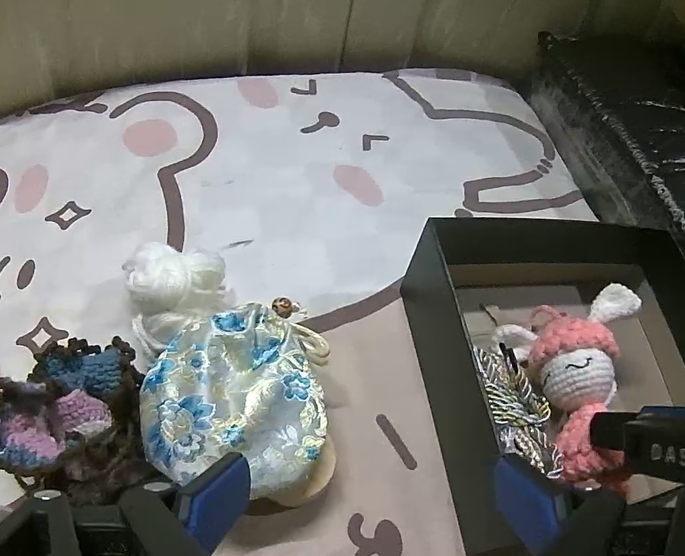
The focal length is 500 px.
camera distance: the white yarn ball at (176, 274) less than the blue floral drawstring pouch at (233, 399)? no
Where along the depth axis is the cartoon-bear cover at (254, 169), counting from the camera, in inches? Depth: 14.2 inches.
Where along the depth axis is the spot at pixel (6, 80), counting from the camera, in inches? The spot at pixel (6, 80) sits about 13.6 inches away.
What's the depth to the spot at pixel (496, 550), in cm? About 22.8 centimetres.
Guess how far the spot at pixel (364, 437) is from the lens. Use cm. About 26.1 centimetres from the camera.
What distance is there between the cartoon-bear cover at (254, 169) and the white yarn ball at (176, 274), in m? I'd say 0.141 metres.
